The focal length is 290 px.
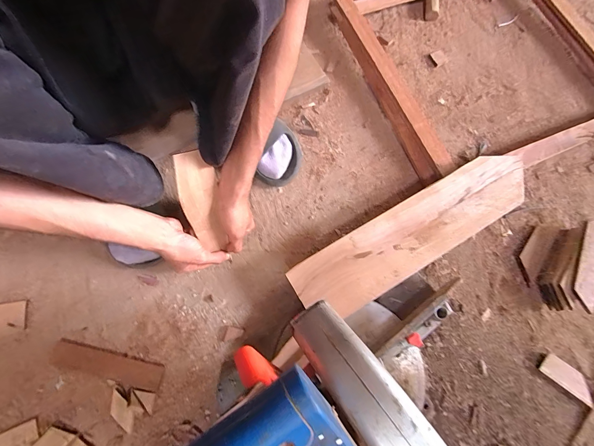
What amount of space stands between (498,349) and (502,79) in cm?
58.0

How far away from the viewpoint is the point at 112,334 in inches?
19.24

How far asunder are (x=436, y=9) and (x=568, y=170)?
18.94 inches

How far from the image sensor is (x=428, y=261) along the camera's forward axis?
0.476 metres

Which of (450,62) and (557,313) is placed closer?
(557,313)

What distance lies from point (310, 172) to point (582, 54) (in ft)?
2.228

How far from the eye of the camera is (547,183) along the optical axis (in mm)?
575

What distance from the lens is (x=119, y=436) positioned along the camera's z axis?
44.6cm

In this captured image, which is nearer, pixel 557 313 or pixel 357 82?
pixel 557 313

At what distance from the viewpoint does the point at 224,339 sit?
0.477m

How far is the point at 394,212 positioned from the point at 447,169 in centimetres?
15.3

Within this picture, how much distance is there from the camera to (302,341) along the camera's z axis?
220mm

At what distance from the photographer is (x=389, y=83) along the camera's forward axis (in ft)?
1.967

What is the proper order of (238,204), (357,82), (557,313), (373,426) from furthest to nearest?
(357,82)
(557,313)
(238,204)
(373,426)

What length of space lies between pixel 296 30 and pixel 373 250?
333 millimetres

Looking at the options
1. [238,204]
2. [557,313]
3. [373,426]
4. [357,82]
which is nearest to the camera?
[373,426]

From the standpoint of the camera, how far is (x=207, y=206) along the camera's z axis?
45.8 centimetres

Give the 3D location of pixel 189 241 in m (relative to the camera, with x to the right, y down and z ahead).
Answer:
(-0.166, 0.029, 0.446)

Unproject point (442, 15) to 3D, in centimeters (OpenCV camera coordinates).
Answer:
(36.0, -51.4, 71.5)

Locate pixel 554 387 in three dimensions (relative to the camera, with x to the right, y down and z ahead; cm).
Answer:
(41.5, 26.4, 46.6)

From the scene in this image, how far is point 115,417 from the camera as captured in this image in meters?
0.443

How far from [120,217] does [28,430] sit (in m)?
0.376
